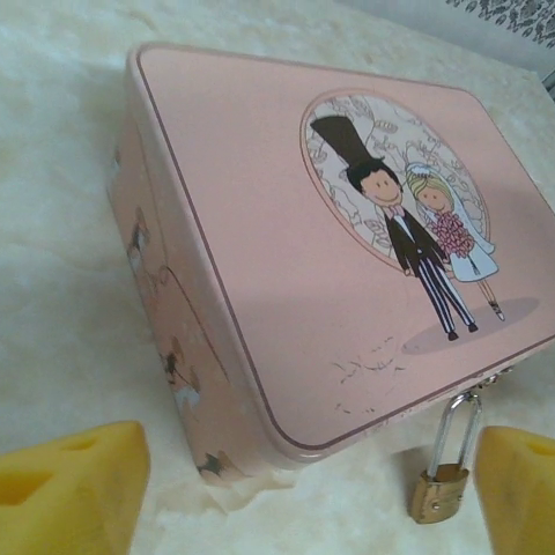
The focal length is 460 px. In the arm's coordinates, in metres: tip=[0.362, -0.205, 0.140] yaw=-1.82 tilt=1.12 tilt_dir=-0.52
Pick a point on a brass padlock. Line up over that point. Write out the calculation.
Brass padlock: pixel (439, 488)
Going straight down, the gripper lands at: (158, 513)
Offset right in the picture ≈ 0.131 m
Offset up in the picture ≈ 0.018 m
Picture right, in the arm's axes = (cos(yaw), sin(yaw)) = (cos(-1.82), sin(-1.82)) = (-0.247, -0.969)
Picture up, in the arm's axes = (-sin(yaw), cos(yaw)) = (0.969, -0.247)
Move = offset right * picture right + offset up * picture up = 0.131 * (-0.247, -0.969) + 0.018 * (0.969, -0.247) = (-0.015, -0.131) m
Goal = tip + move = (0.362, -0.205) + (-0.015, -0.131) = (0.347, -0.336) m
Length of the move = sqrt((-0.015)^2 + (-0.131)^2) = 0.132 m
Lined up already (within 0.02 m)? 0.132 >= 0.02, so no
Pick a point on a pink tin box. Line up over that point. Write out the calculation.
Pink tin box: pixel (347, 251)
Going straight down, the gripper lands at: (158, 513)
Offset right in the picture ≈ 0.037 m
Offset up in the picture ≈ 0.090 m
Picture right, in the arm's axes = (cos(yaw), sin(yaw)) = (cos(-1.82), sin(-1.82)) = (-0.247, -0.969)
Picture up, in the arm's axes = (-sin(yaw), cos(yaw)) = (0.969, -0.247)
Move = offset right * picture right + offset up * picture up = 0.037 * (-0.247, -0.969) + 0.090 * (0.969, -0.247) = (0.078, -0.058) m
Goal = tip + move = (0.362, -0.205) + (0.078, -0.058) = (0.440, -0.263) m
Length of the move = sqrt(0.078^2 + (-0.058)^2) = 0.097 m
Lined up already (within 0.02 m)? 0.097 >= 0.02, so no
